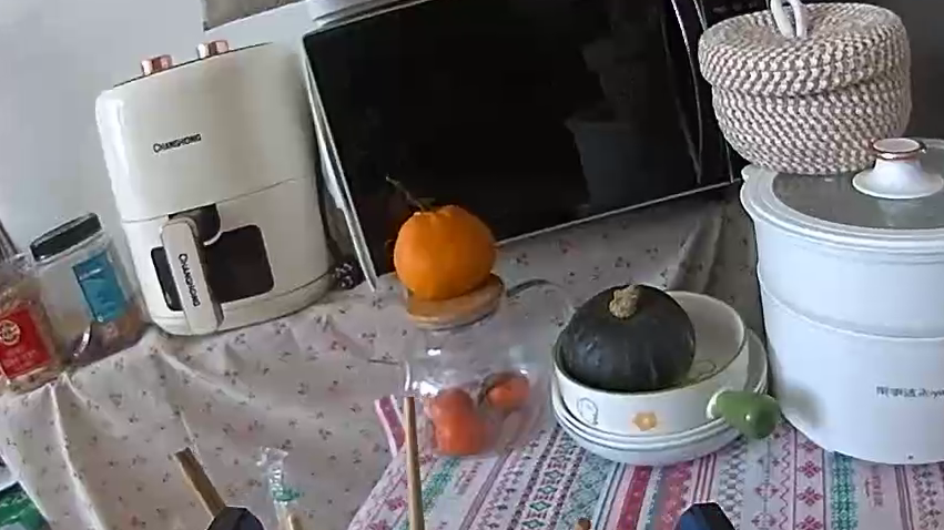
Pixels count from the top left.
> To move the white pot located at x=890, y=275 toward the middle of the image, do I slide it left or right?
Left.
> Which border of the frame, left or right, lies furthest from the white pot located at x=890, y=275?
Left.
